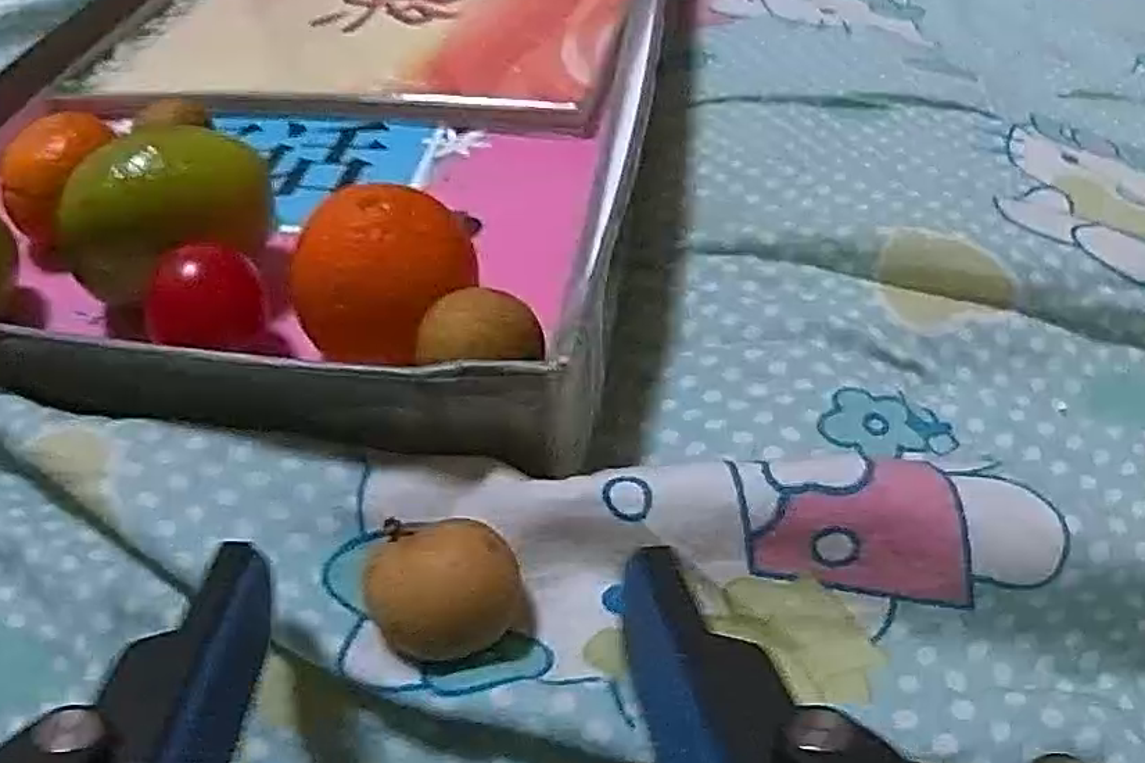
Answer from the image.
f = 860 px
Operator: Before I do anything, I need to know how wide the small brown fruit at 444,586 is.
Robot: It measures about 25 millimetres.
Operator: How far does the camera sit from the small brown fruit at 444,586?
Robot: Somewhere near 122 millimetres.
